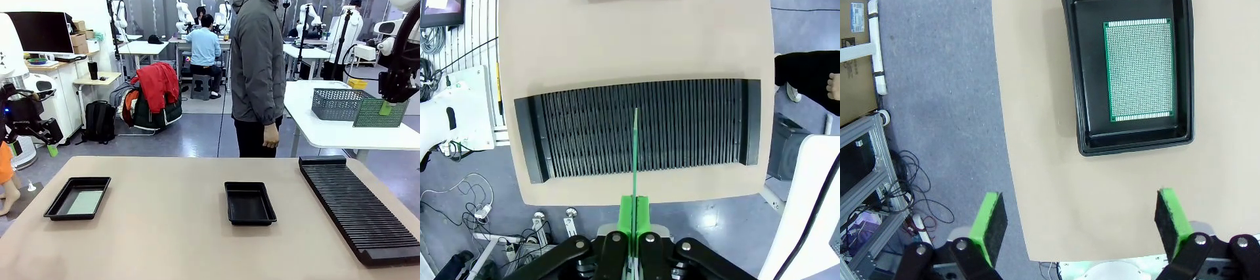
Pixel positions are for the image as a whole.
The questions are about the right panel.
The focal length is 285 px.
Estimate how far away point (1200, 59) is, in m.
0.327
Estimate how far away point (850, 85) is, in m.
1.001
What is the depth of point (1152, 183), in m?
0.376
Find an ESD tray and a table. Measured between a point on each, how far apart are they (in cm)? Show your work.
ESD tray: pixel (1087, 90), depth ≈ 33.5 cm
Table: pixel (1238, 34), depth ≈ 31.7 cm
Offset across the image ≈ 20.6 cm
Depth offset = 33.5 - 31.7 = 1.8 cm
Distance = sqrt(offset across the image^2 + depth offset^2) = sqrt(20.6^2 + 1.8^2) = 20.7 cm
